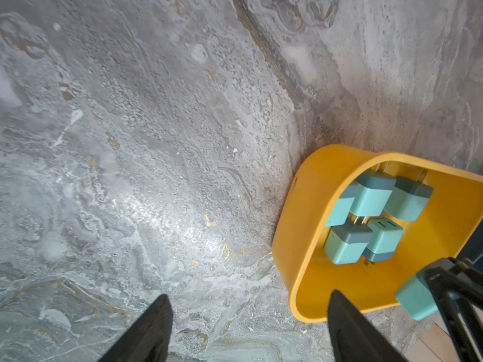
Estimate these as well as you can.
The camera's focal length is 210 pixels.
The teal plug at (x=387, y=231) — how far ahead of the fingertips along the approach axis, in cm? 14.1 cm
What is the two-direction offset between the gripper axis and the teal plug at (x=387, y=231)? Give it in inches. 6.5 in right, then 3.2 in down
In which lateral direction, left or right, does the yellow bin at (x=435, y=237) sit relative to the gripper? right
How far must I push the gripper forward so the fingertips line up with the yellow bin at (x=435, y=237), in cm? 15.2 cm
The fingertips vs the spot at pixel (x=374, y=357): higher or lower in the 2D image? higher
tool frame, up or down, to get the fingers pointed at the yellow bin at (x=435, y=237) down
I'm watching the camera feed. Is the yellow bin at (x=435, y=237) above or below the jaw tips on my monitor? above
